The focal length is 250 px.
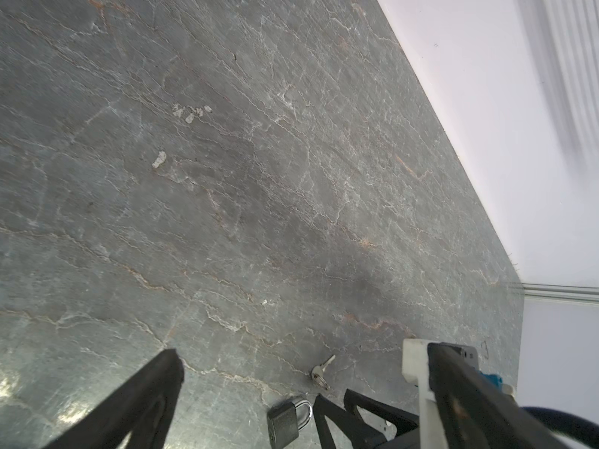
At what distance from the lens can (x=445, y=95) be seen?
540 mm

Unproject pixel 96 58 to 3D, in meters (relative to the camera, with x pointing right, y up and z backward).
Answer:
(-0.162, 0.124, -0.201)

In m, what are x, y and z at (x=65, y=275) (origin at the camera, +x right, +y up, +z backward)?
(-0.165, -0.033, -0.179)

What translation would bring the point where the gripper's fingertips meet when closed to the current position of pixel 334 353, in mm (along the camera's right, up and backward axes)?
(45, -99, -220)

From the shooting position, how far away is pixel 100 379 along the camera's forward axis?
0.19 metres

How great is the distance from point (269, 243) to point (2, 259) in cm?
19.4

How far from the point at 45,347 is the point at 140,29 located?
245 millimetres

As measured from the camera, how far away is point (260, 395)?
0.26m

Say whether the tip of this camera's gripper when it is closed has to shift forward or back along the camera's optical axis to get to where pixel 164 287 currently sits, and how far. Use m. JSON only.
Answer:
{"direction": "forward", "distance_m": 0.119}

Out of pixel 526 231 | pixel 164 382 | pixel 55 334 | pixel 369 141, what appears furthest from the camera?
pixel 526 231

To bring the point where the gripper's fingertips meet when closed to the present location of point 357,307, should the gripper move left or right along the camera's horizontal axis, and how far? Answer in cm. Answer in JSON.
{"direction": "right", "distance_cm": 8.0}

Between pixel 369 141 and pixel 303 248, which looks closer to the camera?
pixel 303 248

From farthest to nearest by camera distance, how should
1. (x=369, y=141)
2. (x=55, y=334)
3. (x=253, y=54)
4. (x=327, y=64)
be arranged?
(x=369, y=141) > (x=327, y=64) > (x=253, y=54) > (x=55, y=334)

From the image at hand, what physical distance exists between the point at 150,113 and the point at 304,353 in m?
0.27

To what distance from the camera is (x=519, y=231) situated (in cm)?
69.7

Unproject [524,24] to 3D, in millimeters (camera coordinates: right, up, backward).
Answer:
(376, 313, -414)

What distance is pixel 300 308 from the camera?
0.960 feet

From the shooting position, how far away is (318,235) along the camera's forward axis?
0.32 meters

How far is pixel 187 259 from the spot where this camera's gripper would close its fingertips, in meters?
0.17

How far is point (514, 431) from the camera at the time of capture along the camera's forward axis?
0.199 ft

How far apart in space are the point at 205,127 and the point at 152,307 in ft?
0.53

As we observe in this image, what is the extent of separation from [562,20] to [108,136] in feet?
2.12

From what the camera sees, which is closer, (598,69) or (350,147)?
(350,147)

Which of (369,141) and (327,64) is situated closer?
(327,64)

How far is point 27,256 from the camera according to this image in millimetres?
170

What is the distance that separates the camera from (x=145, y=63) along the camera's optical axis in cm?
22.1

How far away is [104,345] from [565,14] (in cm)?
71.2
